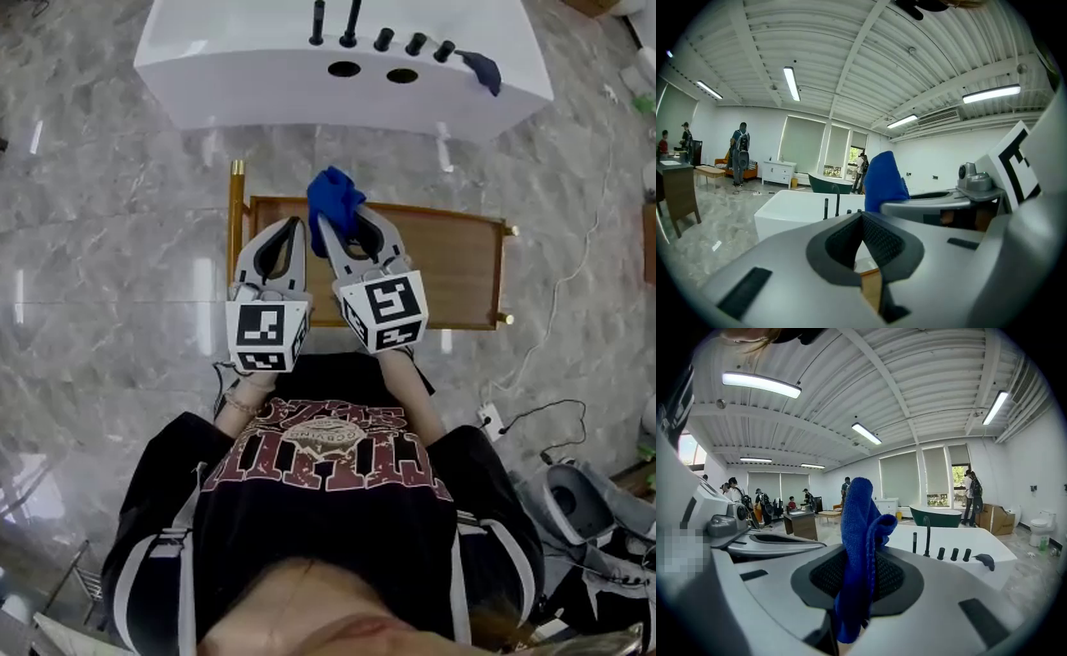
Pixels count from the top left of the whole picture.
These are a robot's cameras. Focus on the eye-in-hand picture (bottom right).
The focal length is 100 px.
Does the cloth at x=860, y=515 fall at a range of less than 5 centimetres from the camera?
no
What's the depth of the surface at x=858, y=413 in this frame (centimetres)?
174.5 centimetres
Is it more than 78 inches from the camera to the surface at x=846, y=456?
yes
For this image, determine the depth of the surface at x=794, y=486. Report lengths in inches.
174.0 inches
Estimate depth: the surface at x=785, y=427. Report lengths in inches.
69.6 inches
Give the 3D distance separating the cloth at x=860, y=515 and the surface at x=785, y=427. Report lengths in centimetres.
306.9 centimetres
